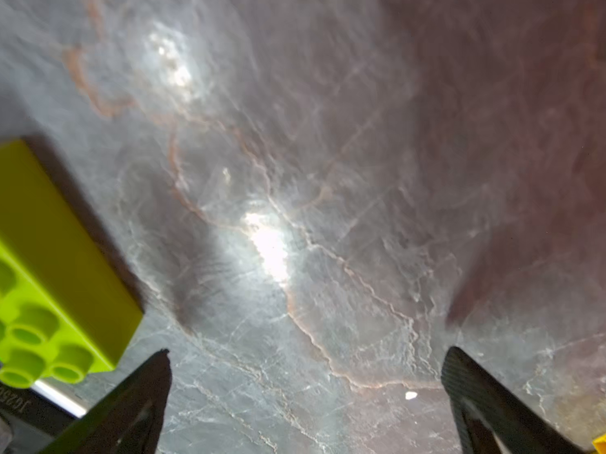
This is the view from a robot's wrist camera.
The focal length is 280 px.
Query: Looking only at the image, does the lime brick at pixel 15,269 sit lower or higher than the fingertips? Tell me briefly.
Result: The lime brick at pixel 15,269 is higher in the image.
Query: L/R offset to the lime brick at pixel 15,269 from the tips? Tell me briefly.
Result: About 66 millimeters to the left, I think.
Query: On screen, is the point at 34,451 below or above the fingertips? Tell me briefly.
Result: In the image, the point at 34,451 is below the fingertips.
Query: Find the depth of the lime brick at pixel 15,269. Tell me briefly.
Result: Depth: 63 millimeters.
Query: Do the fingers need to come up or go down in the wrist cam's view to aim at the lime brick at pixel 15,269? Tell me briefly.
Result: It's up.
